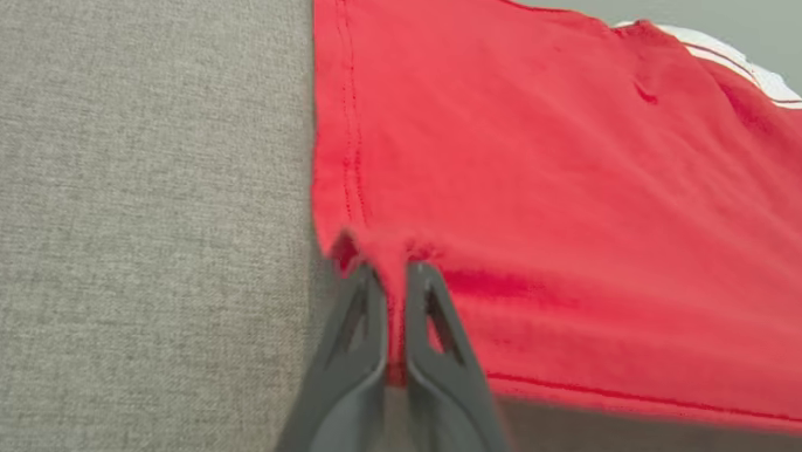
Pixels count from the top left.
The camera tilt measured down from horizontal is 47°.
